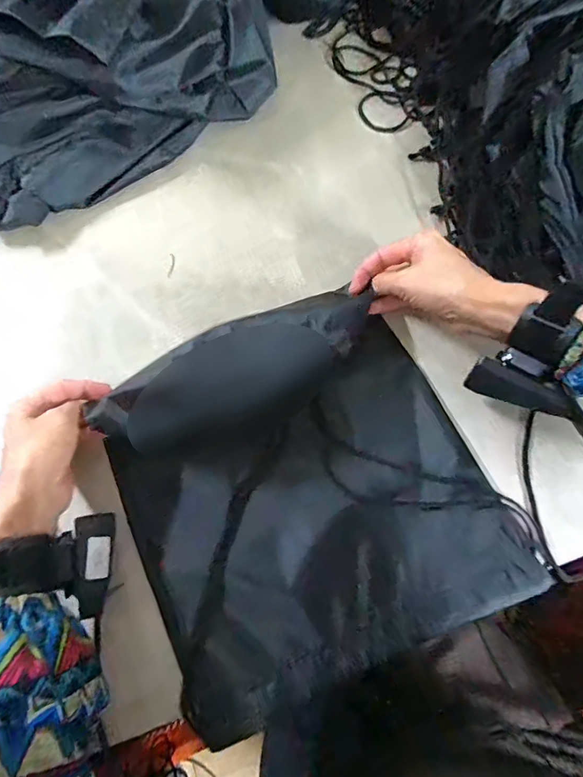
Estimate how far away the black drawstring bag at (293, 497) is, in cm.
34.2
